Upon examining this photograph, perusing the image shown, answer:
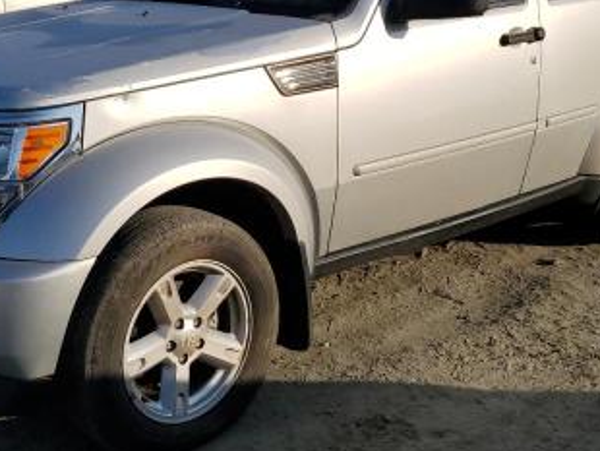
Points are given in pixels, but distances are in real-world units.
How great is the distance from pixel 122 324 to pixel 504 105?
206cm

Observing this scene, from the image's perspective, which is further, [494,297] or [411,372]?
[494,297]

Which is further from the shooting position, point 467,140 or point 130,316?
point 467,140

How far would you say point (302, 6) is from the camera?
392cm

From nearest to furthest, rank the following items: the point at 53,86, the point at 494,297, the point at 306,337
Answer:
the point at 53,86 → the point at 306,337 → the point at 494,297

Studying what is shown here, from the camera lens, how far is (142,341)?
127 inches

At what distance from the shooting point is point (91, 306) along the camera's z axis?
3014 mm

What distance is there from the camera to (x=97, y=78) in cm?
310

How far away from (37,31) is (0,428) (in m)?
1.44

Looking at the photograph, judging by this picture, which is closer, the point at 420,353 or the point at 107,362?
the point at 107,362

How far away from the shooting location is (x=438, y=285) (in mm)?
4986

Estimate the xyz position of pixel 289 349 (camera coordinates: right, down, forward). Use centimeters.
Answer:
(-4, 48, 403)

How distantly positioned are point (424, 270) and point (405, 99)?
144 centimetres

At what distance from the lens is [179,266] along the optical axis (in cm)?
321

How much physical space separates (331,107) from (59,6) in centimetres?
149

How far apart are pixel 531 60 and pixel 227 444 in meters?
2.12

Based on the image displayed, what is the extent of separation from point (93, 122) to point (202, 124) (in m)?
0.40

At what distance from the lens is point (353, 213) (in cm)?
390

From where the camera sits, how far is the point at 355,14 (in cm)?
379

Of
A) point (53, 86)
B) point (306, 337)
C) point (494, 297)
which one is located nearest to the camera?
point (53, 86)

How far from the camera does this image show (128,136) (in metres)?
3.15

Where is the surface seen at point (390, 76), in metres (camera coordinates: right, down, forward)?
(0.33, -0.56, 3.87)

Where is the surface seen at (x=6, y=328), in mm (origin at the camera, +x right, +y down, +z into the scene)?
(-831, 291, 2895)
